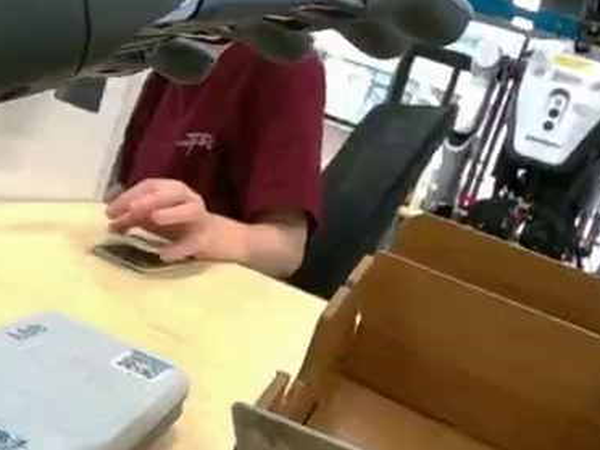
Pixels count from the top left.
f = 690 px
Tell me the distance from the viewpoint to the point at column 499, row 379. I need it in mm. 248 mm.
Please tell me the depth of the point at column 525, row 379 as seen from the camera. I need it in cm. 24.5 cm.
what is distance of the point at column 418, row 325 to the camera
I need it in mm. 255 mm.
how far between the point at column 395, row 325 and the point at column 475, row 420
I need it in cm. 4.4 cm.
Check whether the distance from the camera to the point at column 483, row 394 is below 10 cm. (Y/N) N.
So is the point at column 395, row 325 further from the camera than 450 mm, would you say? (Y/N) N.
